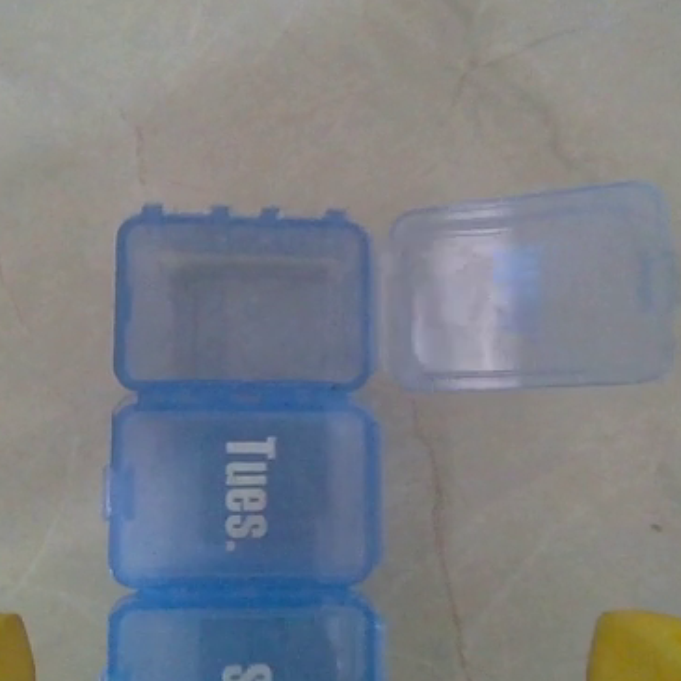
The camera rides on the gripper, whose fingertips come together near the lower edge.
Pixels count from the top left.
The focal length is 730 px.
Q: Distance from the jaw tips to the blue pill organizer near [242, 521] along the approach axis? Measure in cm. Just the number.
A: 1.8
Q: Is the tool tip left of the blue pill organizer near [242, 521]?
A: no
